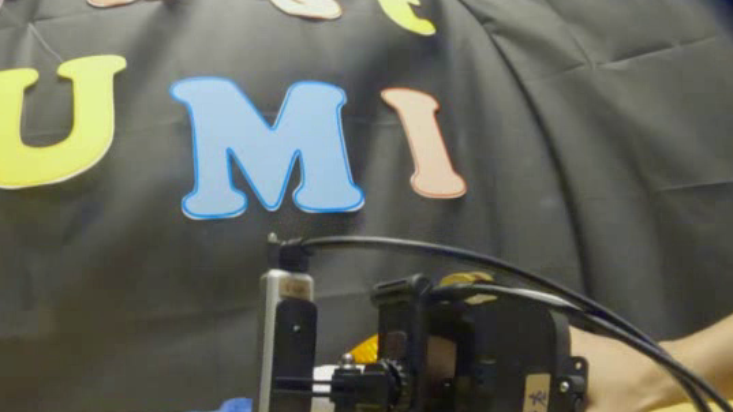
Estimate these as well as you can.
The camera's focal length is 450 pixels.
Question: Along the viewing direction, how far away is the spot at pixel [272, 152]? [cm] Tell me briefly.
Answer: From where the picture was taken, the spot at pixel [272, 152] is about 81.7 cm away.

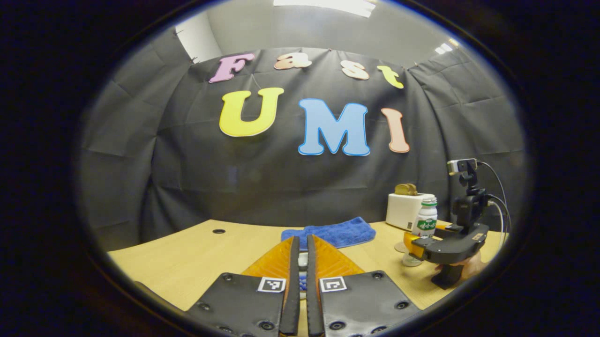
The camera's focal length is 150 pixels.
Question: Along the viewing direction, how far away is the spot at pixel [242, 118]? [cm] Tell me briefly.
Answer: From where the picture was taken, the spot at pixel [242, 118] is about 65.1 cm away.

